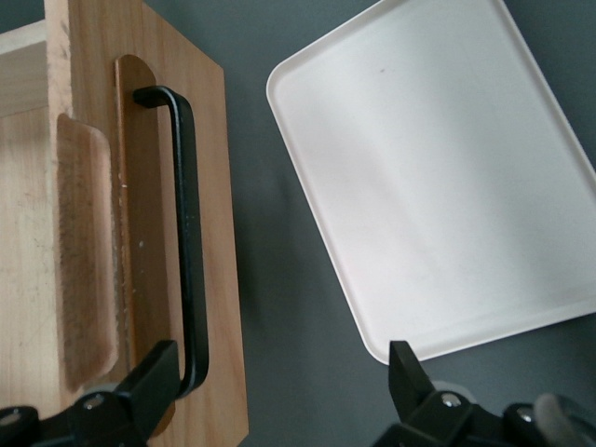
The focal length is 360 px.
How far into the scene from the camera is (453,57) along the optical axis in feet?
1.300

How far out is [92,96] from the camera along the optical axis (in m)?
0.170

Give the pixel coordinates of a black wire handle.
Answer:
[187,242]

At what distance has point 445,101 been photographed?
0.398m

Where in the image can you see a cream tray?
(437, 186)

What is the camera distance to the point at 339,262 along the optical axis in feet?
1.420

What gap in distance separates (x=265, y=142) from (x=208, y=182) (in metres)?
0.227

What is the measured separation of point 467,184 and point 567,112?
117mm

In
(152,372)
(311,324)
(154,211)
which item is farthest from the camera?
(311,324)

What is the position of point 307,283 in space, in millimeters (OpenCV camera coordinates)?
(7, 74, 446)

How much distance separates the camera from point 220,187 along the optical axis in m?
0.274

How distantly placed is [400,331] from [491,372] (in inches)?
3.86

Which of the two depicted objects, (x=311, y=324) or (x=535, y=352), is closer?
(x=535, y=352)

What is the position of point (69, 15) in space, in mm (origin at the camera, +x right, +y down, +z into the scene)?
(-106, -95, 162)

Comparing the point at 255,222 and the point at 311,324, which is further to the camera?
the point at 255,222

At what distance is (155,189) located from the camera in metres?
0.198

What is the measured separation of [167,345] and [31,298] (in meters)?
0.247

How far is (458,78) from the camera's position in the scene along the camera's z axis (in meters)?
0.394

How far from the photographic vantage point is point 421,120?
1.333ft
